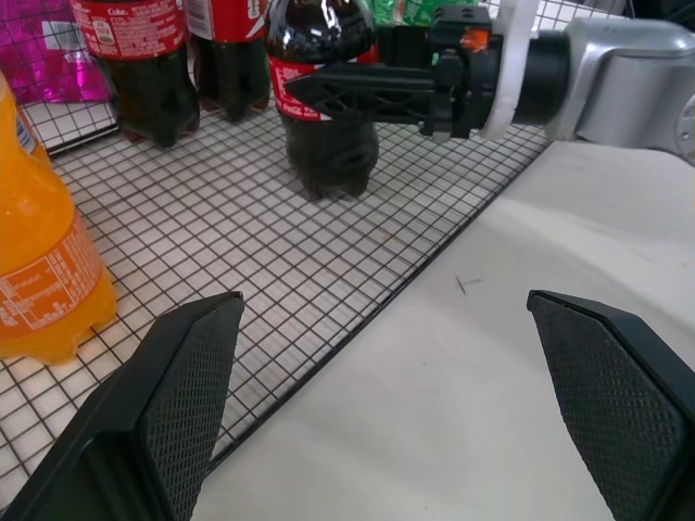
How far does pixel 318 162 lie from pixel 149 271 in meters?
0.119

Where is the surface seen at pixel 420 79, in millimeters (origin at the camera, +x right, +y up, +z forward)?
(35, 88, 203)

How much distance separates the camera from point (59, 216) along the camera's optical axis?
0.169 m

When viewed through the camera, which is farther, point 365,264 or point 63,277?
point 365,264

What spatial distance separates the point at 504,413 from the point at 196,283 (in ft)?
0.569

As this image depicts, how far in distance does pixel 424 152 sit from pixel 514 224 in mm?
96

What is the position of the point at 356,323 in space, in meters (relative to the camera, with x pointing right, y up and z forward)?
(0.005, -0.032, 0.228)

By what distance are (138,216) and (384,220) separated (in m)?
0.158

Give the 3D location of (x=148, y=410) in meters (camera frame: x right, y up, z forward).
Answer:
(-0.028, -0.021, 0.061)

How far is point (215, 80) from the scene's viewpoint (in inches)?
12.36

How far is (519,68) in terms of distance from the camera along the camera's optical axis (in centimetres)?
20.1

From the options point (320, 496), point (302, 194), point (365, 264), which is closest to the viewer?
point (320, 496)

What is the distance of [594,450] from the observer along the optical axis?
0.077 m

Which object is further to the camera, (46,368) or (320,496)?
(46,368)

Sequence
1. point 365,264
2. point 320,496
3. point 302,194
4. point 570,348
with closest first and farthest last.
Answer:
1. point 570,348
2. point 320,496
3. point 365,264
4. point 302,194

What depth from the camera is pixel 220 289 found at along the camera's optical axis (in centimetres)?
23.9

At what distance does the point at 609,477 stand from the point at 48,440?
8.20 inches

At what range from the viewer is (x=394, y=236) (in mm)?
274

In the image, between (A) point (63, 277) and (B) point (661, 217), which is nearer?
(A) point (63, 277)

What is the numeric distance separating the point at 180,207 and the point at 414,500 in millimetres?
218

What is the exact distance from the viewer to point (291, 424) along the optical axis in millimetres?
189

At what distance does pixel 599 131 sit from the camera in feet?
0.710

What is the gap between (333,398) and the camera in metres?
0.199
